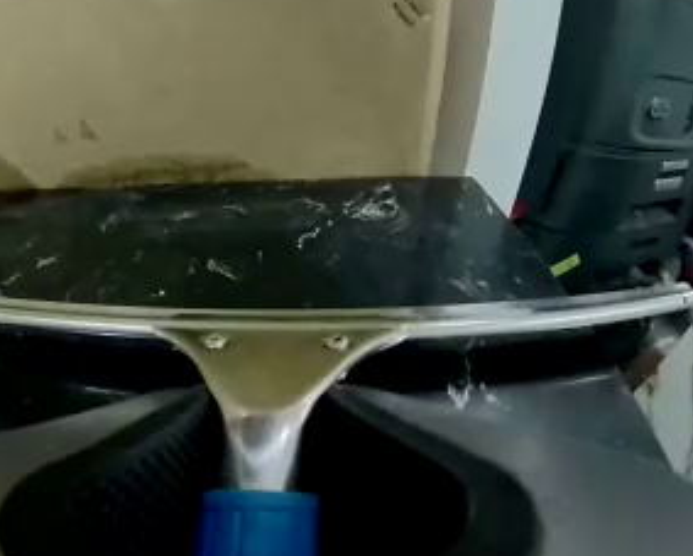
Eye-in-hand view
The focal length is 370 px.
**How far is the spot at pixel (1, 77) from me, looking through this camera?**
The depth is 15.2 cm.

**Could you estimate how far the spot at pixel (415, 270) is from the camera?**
Somewhere near 16.5 cm.

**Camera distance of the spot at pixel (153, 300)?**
It's about 16.7 cm away.

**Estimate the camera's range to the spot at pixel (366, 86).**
That's 21.0 cm.

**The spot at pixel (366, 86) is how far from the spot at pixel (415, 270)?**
12.3 cm or so.

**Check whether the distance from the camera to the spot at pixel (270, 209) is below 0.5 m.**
yes

